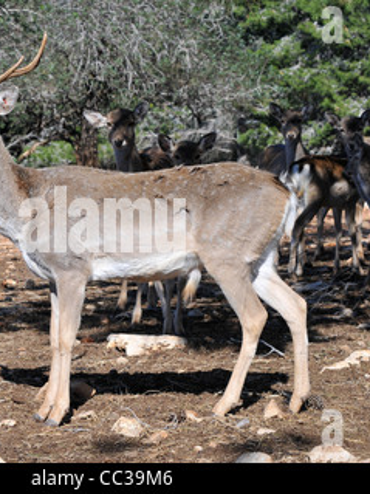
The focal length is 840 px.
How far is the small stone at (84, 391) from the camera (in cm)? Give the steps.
Edge pixels: (70, 392), (96, 392)
Actual span ≈ 17.7 cm
Apparent span = 96 - 70 = 26 px
Depth = focal length · actual span / apparent span = 840 · 17.7 / 26 = 571.8 cm
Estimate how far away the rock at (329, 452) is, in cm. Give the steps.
Edge pixels: (308, 456), (356, 456)
Actual span ≈ 24.2 cm
Apparent span = 356 - 308 = 48 px
Depth = focal length · actual span / apparent span = 840 · 24.2 / 48 = 423.5 cm
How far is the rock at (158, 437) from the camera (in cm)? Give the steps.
Edge pixels: (146, 443), (167, 430)
Actual span ≈ 13.9 cm
Apparent span = √((167 - 146)² + (443 - 430)²) = 25 px
Depth = focal length · actual span / apparent span = 840 · 13.9 / 25 = 467.0 cm
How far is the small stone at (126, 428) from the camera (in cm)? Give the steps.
Edge pixels: (113, 424), (144, 430)
Actual span ≈ 18.6 cm
Apparent span = √((144 - 113)² + (430 - 424)²) = 32 px
Depth = focal length · actual span / apparent span = 840 · 18.6 / 32 = 488.3 cm
